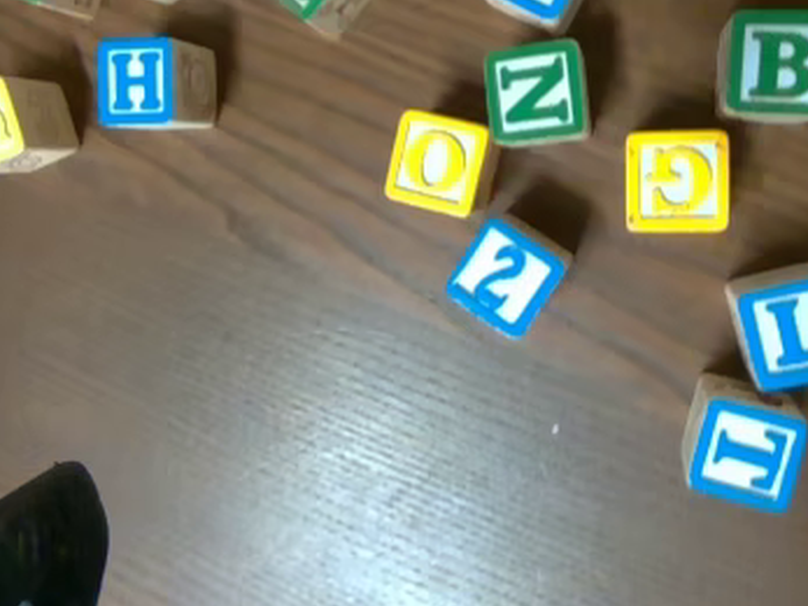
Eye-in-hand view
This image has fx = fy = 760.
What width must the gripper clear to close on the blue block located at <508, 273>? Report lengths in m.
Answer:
Maybe 0.030 meters.
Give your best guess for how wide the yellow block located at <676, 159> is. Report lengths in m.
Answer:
0.029 meters
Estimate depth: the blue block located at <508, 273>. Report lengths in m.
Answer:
0.241 meters, roughly.
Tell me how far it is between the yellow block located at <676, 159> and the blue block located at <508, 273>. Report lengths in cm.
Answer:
My estimate is 6.2 centimeters.
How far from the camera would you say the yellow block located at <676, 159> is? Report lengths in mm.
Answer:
Its depth is about 226 millimeters.
